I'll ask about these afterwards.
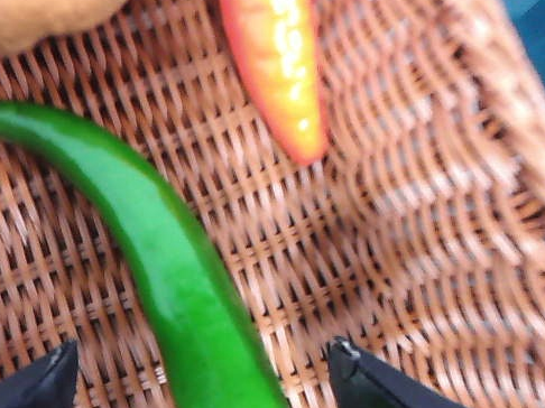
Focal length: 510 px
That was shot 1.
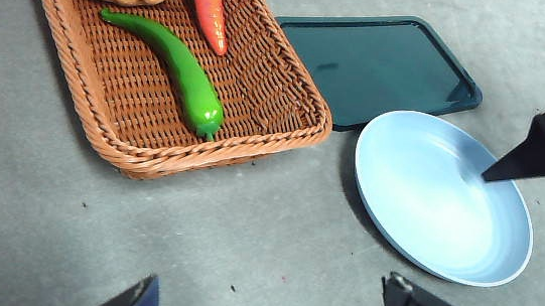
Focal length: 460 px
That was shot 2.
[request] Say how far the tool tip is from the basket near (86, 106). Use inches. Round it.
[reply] 9 inches from the fingertips.
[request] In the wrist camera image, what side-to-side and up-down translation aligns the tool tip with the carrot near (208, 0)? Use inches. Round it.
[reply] Just 2 inches to the left and 4 inches up.
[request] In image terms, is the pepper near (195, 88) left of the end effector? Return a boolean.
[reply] true
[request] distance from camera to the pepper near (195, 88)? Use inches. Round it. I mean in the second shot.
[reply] Estimated at 15 inches.
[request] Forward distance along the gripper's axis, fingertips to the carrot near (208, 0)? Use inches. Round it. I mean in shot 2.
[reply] The carrot near (208, 0) is 14 inches ahead.
